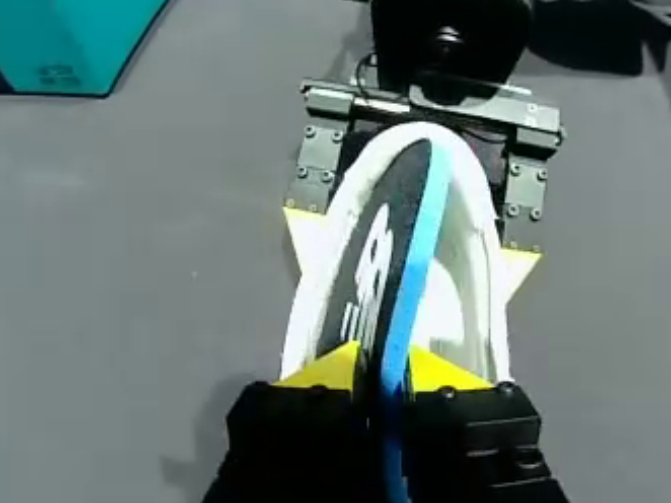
Along the camera's viewing axis, the point at (558, 211) is 25 cm out.
Along the camera's viewing axis, the point at (455, 25) is 15 cm out.
Along the camera's viewing axis, the point at (562, 65) is 29 cm out.
